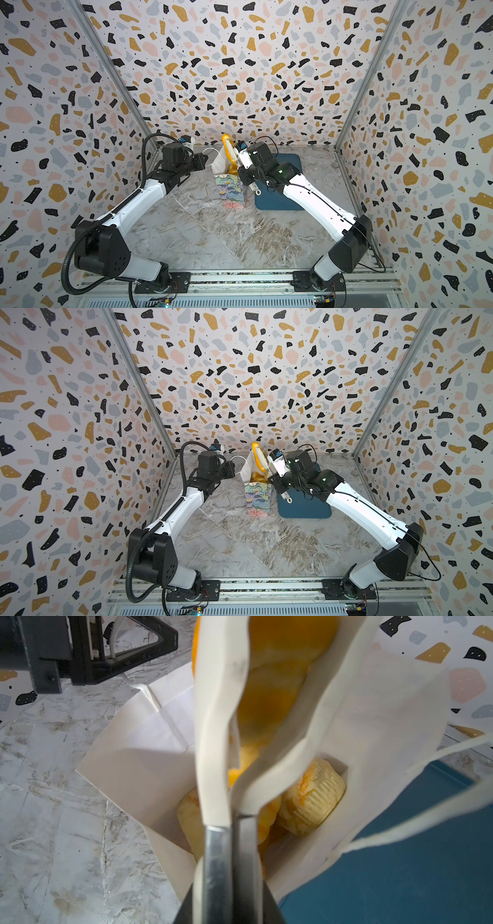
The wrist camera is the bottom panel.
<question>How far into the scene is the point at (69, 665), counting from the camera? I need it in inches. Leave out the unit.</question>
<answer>5.7</answer>
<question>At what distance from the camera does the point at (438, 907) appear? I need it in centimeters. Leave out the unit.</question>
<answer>33.9</answer>
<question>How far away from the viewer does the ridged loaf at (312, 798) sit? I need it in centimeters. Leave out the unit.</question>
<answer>21.2</answer>
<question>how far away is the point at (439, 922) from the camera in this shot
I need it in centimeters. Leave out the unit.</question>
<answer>33.3</answer>
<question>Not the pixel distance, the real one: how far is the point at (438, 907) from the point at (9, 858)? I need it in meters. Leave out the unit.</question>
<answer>0.638</answer>
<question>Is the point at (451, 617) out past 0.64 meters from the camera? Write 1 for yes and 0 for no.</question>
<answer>0</answer>
